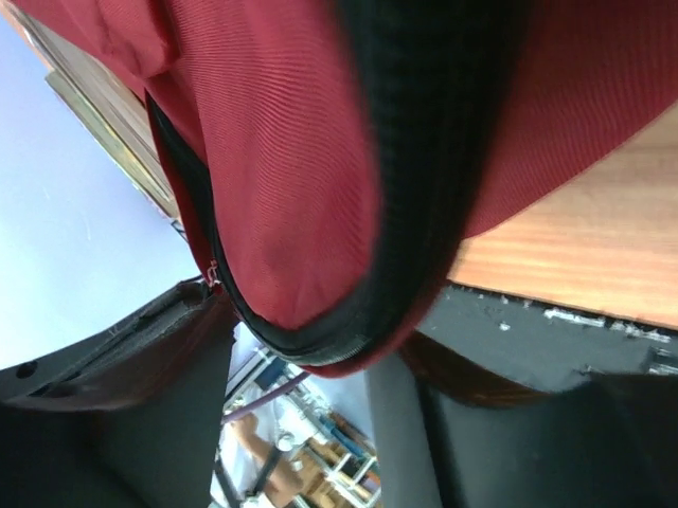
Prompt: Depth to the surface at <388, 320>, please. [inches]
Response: Approximately 4.0 inches.

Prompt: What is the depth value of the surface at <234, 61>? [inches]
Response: Approximately 6.5 inches.

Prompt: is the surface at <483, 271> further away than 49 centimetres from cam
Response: No.

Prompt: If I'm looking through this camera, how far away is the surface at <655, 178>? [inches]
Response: Approximately 4.6 inches.

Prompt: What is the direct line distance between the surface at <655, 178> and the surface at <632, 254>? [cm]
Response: Approximately 3.0 centimetres.

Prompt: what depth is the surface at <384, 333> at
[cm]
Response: Approximately 10.8 centimetres.

